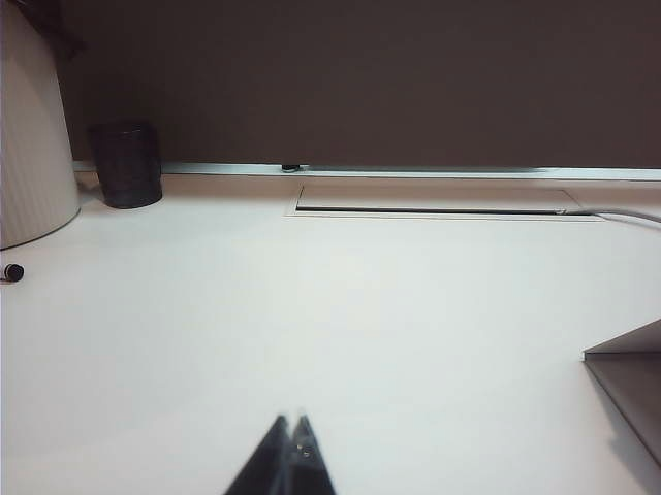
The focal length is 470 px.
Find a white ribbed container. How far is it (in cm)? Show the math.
Pixel: (31, 133)
Opposite edges: (40, 36), (40, 237)
Span in the image = 237 − 36 = 201 px
True span ≈ 20.9 cm
Depth = focal length × true span ÷ span in the image = 470 × 20.9 ÷ 201 = 48.9 cm
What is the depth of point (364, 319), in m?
0.392
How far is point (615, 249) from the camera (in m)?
0.502
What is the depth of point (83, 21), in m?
0.606
